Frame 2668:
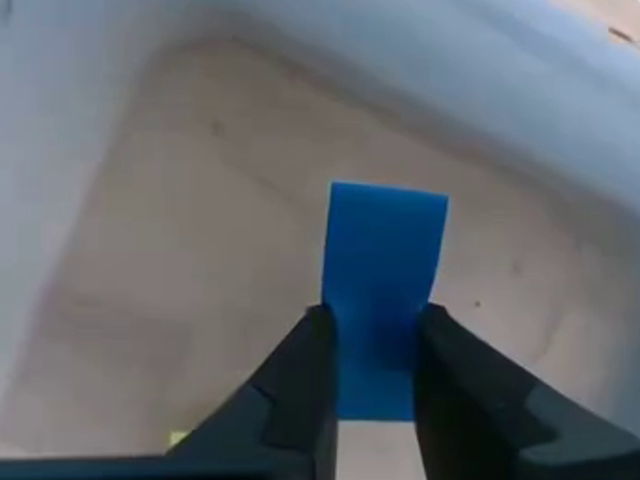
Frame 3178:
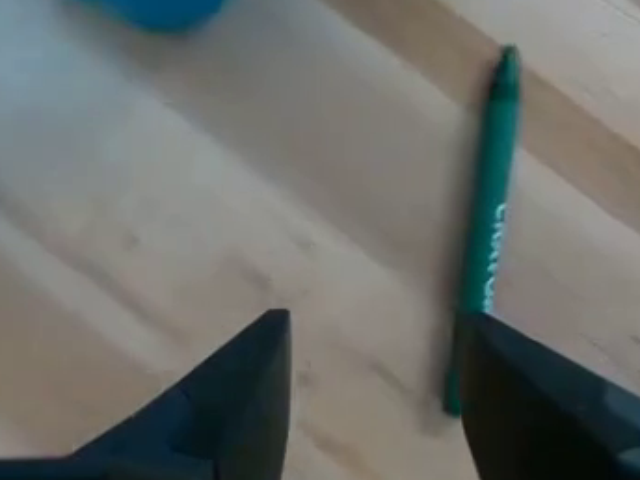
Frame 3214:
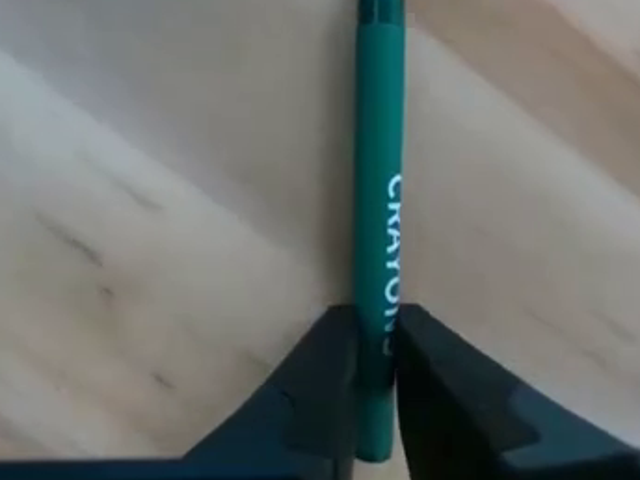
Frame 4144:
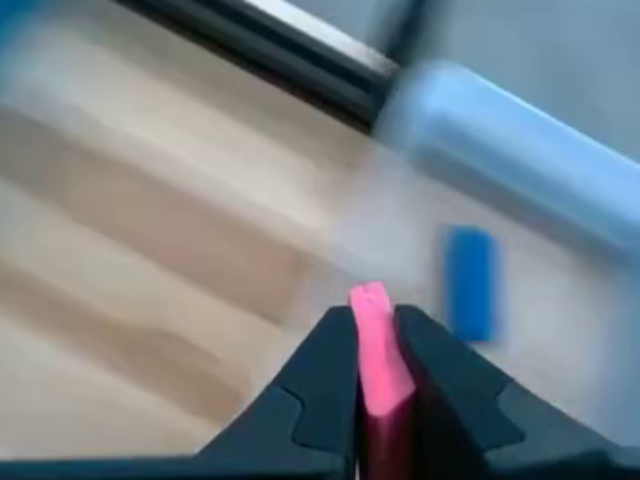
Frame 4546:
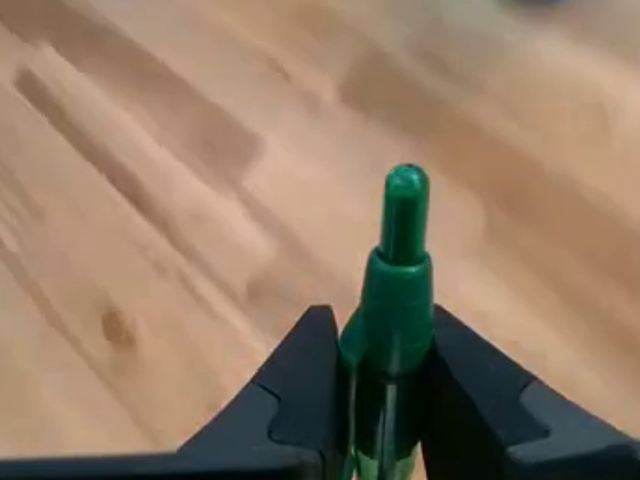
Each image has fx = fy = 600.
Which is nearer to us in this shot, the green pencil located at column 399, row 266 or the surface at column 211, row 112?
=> the green pencil located at column 399, row 266
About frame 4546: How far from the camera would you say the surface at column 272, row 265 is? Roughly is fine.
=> 34cm
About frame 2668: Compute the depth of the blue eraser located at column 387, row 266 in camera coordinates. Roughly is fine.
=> 10cm
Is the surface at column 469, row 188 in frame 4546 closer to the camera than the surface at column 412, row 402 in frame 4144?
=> no
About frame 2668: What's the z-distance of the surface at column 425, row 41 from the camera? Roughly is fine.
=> 12cm
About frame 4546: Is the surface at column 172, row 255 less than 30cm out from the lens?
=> no
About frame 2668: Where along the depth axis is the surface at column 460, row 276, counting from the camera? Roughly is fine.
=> 13cm
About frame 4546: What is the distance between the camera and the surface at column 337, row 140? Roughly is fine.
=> 34cm
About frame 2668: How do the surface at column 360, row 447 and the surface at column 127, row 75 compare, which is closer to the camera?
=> the surface at column 127, row 75
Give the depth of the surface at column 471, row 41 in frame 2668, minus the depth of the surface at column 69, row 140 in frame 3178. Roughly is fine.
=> -3cm
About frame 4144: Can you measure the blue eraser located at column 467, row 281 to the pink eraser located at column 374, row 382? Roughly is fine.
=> 18cm
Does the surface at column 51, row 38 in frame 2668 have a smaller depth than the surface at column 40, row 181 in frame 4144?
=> yes
